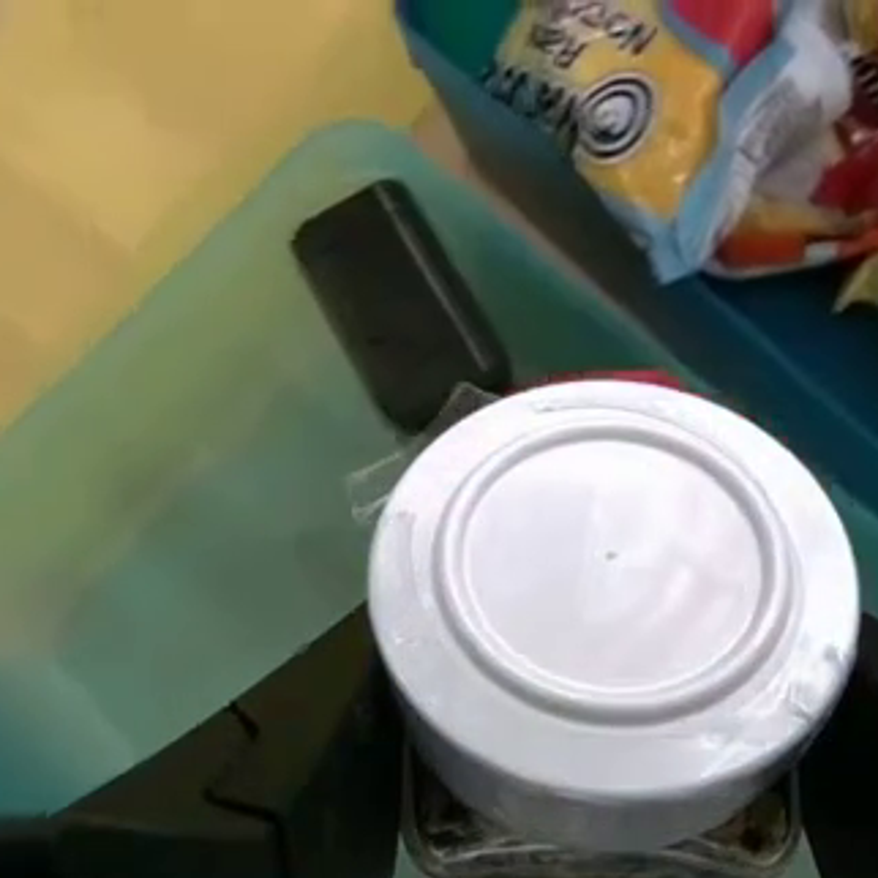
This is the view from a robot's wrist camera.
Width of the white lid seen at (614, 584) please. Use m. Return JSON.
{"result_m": 0.043}
